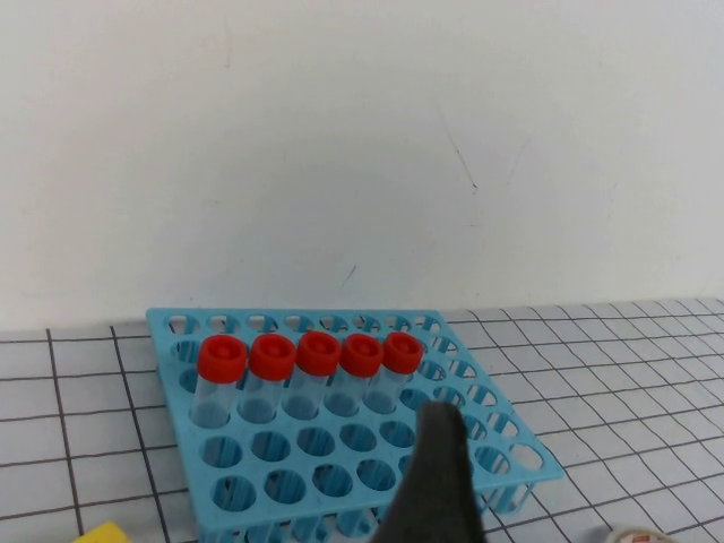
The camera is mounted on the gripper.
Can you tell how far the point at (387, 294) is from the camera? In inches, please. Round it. 28 inches or so.
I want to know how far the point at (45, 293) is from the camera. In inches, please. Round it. 22 inches from the camera.
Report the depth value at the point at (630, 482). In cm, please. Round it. That's 61 centimetres.
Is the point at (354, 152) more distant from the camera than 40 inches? No
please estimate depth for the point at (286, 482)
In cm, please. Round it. Close to 45 centimetres.
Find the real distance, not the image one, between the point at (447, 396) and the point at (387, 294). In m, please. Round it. approx 0.17 metres
